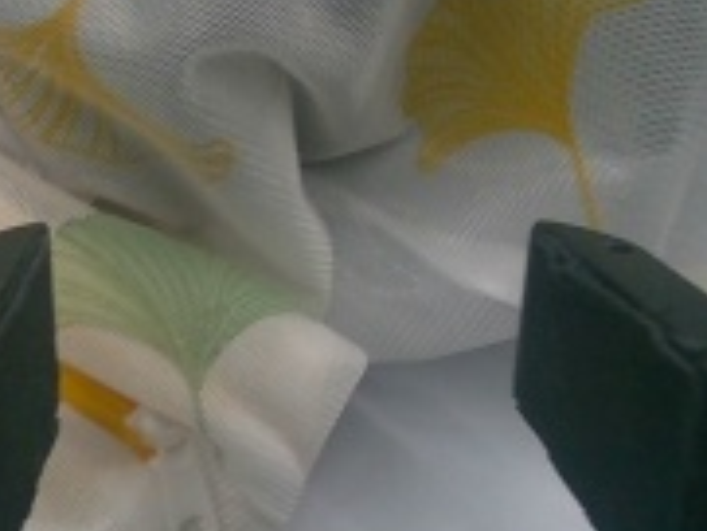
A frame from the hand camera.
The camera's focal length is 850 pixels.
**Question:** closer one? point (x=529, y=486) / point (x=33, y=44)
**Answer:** point (x=33, y=44)

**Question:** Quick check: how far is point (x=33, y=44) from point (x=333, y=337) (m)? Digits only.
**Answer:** 0.070

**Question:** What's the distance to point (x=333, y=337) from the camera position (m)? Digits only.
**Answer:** 0.149

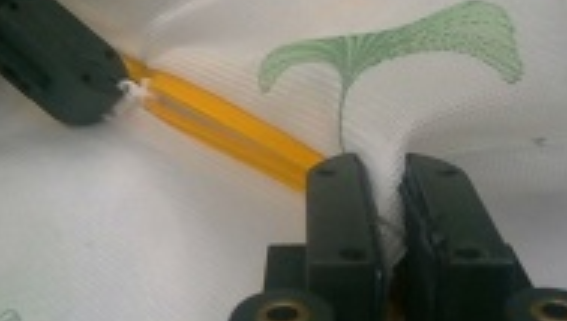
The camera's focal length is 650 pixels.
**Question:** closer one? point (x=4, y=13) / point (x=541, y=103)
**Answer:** point (x=541, y=103)

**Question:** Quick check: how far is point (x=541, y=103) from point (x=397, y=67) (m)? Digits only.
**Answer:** 0.034

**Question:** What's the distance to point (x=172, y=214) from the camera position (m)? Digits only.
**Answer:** 0.184

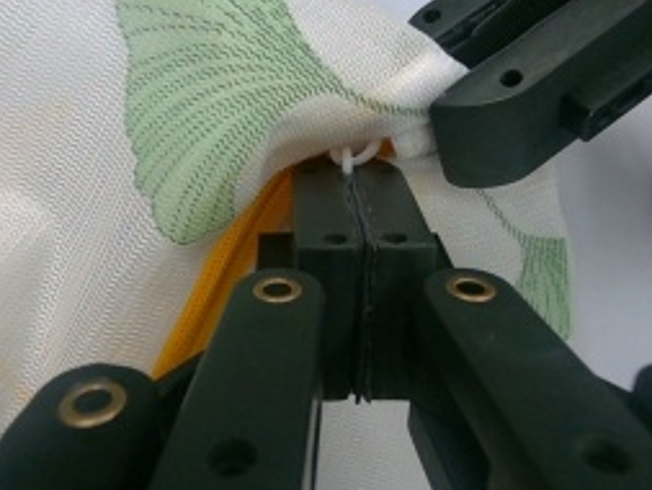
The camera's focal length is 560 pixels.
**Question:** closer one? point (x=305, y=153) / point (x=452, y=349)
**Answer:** point (x=452, y=349)

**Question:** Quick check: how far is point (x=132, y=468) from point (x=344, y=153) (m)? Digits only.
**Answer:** 0.067

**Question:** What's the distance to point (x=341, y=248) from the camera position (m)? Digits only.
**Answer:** 0.078

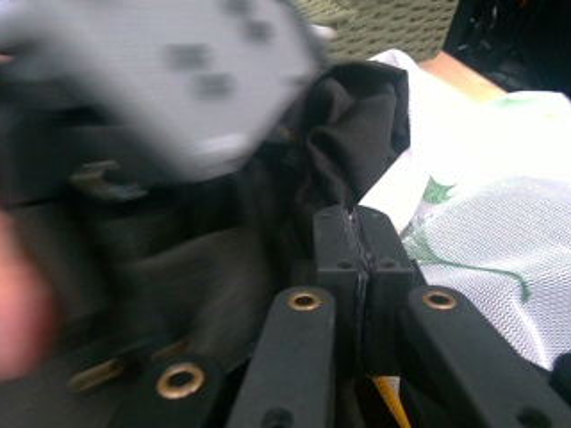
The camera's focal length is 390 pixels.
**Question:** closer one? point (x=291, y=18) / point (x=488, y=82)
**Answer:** point (x=291, y=18)

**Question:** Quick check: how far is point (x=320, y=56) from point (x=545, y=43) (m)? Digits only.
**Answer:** 1.849

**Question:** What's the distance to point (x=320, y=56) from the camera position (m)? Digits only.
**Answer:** 0.106

